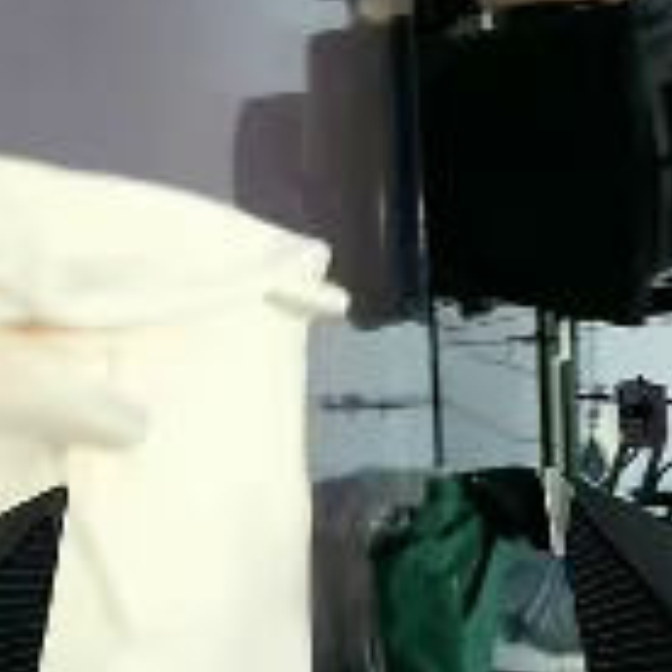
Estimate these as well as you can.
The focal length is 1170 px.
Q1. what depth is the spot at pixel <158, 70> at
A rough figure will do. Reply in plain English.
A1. 0.69 m from the camera.

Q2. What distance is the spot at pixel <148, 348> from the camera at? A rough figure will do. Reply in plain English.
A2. 0.65 m or so.

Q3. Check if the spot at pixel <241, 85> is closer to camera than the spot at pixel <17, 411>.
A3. no

